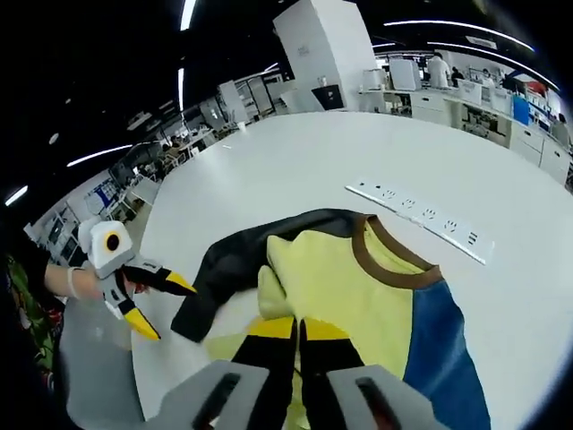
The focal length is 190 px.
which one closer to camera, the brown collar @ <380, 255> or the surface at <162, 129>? brown collar @ <380, 255>
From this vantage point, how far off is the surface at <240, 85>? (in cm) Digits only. 425.6
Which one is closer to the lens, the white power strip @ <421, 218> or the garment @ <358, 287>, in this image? garment
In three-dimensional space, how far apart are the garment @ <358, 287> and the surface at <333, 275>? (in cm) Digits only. 3.6
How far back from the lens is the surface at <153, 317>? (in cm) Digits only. 27.0
